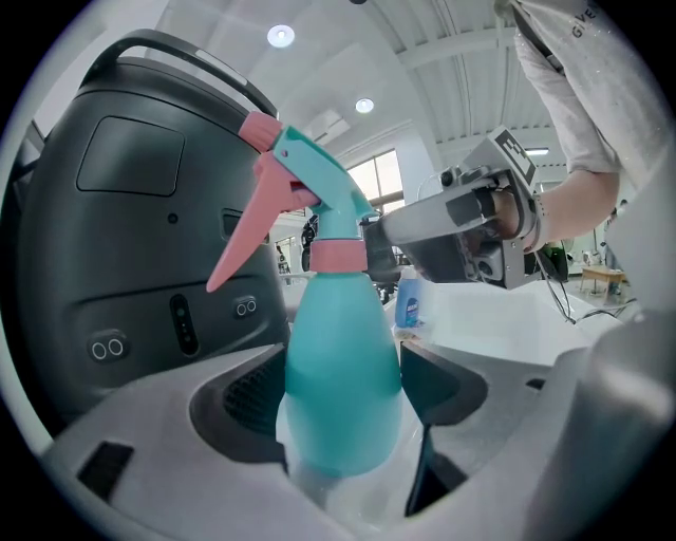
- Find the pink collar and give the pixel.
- (335, 255)
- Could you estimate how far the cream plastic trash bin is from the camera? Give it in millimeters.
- I can't spot any cream plastic trash bin.
